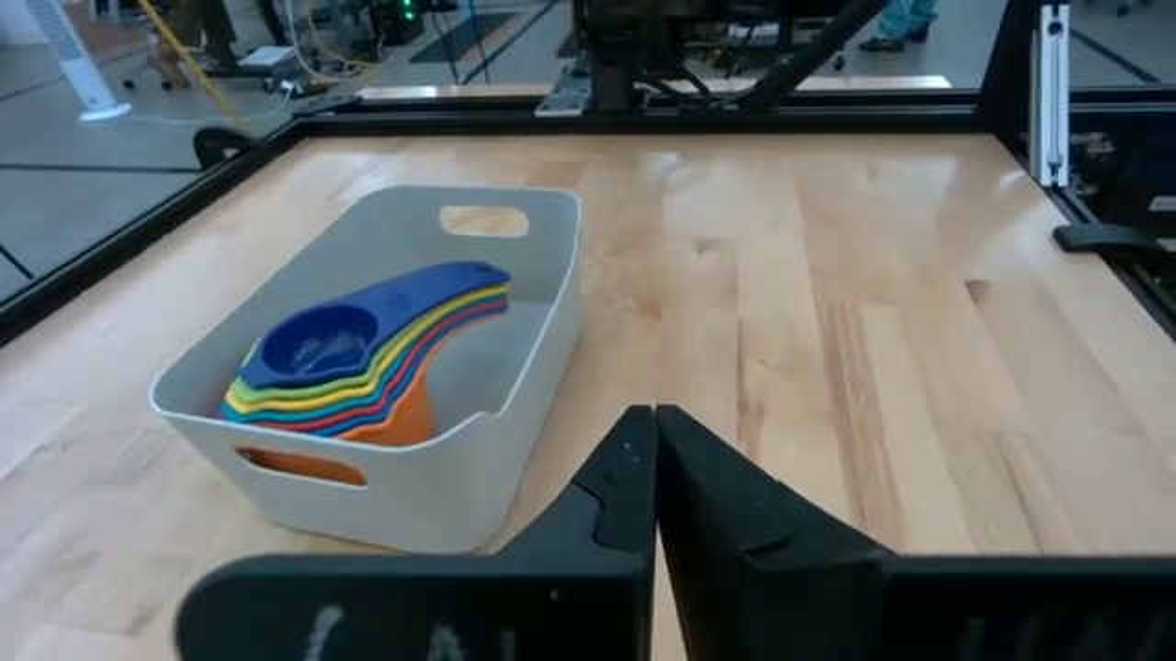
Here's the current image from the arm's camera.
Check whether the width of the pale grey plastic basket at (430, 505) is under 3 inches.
No.
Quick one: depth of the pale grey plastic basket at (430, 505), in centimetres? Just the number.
22.1
